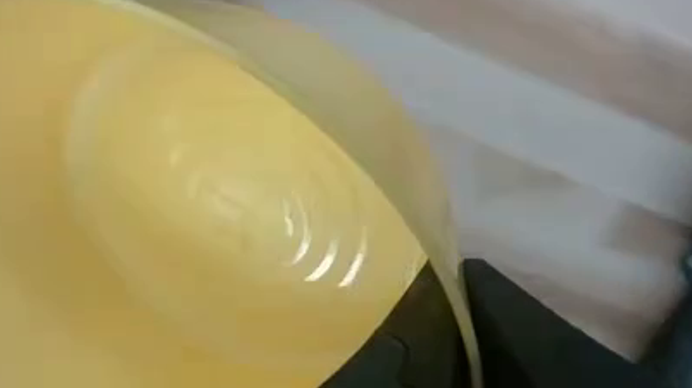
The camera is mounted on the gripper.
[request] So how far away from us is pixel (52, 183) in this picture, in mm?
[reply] Around 144 millimetres.
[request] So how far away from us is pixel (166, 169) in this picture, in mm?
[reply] Around 142 millimetres.
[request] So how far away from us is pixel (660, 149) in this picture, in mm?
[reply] Around 285 millimetres.
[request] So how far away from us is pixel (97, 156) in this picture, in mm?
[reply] Around 142 millimetres.
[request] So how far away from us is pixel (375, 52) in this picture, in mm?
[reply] Around 299 millimetres.
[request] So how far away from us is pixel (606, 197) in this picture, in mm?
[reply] Around 304 millimetres.
